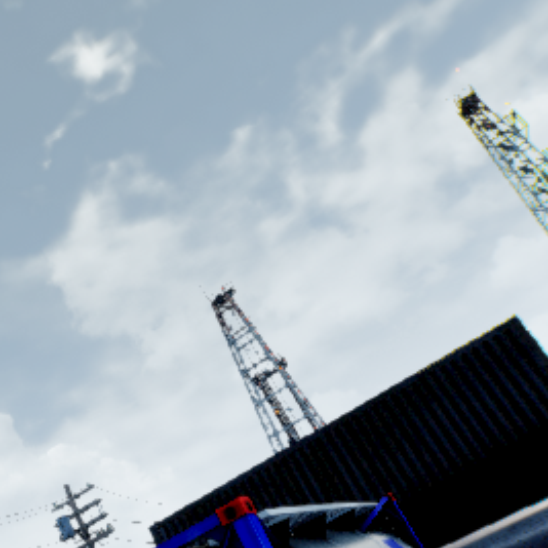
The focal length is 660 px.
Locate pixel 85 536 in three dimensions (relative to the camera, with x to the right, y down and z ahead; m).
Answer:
(-7.37, 10.41, 23.78)

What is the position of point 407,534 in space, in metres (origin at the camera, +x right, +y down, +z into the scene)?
(2.03, 4.24, 10.72)

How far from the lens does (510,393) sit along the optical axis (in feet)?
60.0

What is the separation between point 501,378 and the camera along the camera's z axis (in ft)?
60.5

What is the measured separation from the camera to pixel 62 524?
23.6 m

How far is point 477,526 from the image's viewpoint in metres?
13.7

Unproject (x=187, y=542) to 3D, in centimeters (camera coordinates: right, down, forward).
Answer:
(-69, 216, 496)

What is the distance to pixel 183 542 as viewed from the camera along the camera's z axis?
4.95 meters

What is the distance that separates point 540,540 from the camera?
1.05 metres

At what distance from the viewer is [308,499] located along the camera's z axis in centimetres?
1889

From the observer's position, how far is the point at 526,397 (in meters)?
18.2

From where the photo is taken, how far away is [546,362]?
18225mm
